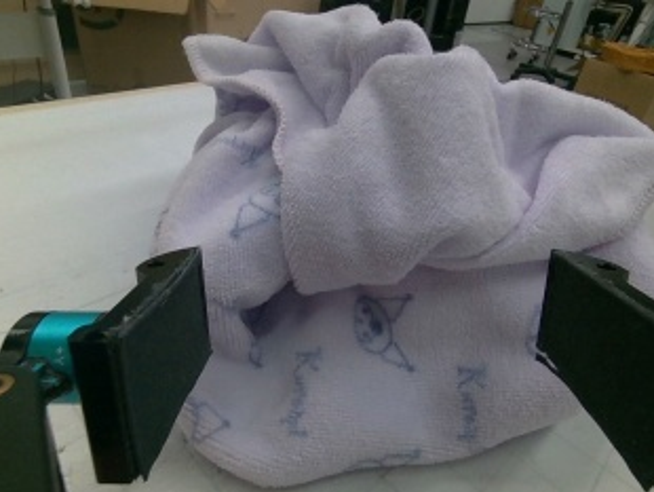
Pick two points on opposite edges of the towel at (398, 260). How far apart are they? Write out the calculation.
Physical size ≈ 13.2 cm
Edge pixels: (338, 472), (458, 49)
Size in the image = sqrt((458 - 338)^2 + (472 - 49)^2) = 440 px
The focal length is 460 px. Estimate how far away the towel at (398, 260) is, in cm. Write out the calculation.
Depth = focal length * physical size / size in the image = 460 * 13.2 / 440 = 13.8 cm
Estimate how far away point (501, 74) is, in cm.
353.5
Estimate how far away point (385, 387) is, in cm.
14.4
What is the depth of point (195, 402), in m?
0.130
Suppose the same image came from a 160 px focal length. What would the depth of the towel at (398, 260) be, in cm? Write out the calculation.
Depth = focal length * physical size / size in the image = 160 * 13.2 / 440 = 4.8 cm
